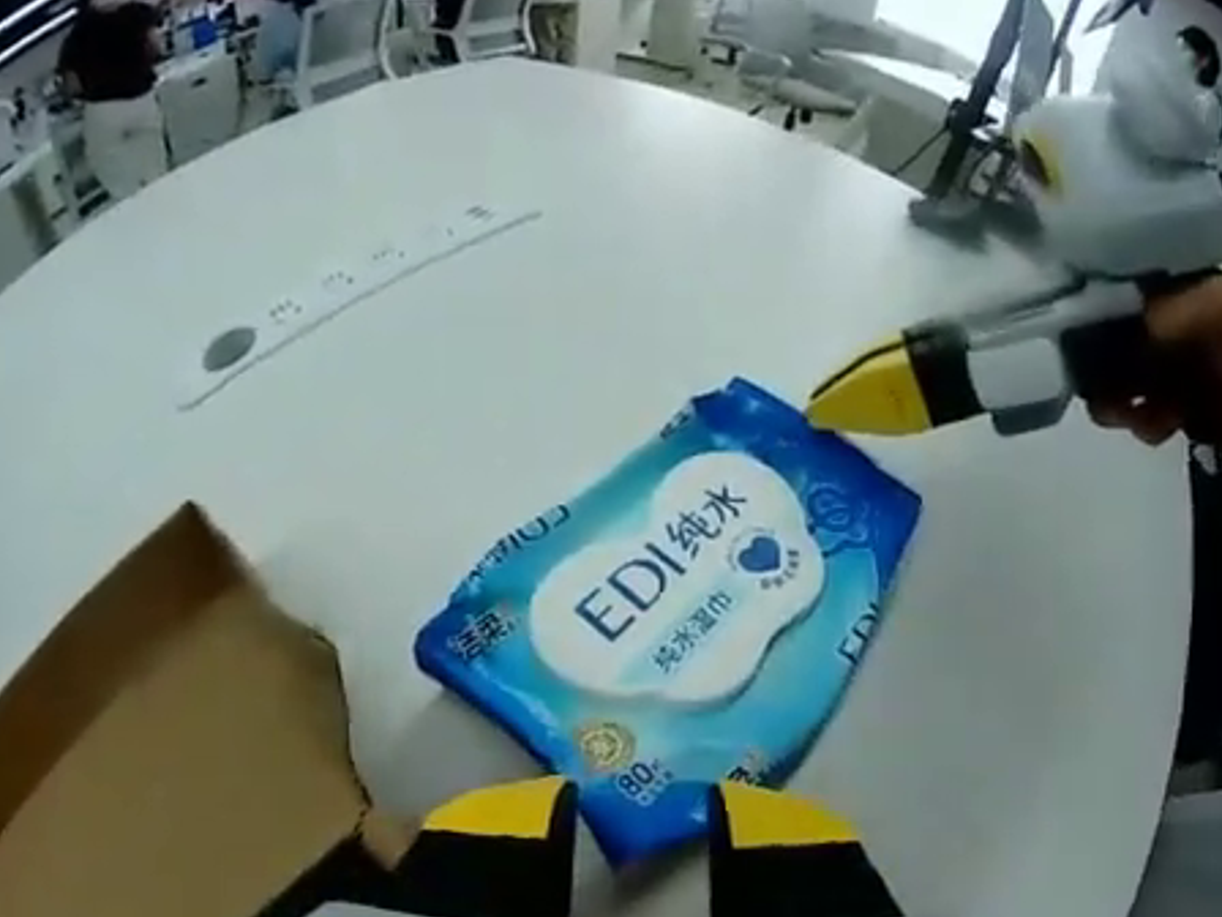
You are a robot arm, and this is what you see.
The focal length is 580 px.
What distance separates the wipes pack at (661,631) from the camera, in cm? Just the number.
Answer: 17.8
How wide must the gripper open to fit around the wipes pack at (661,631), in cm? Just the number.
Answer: 11.4
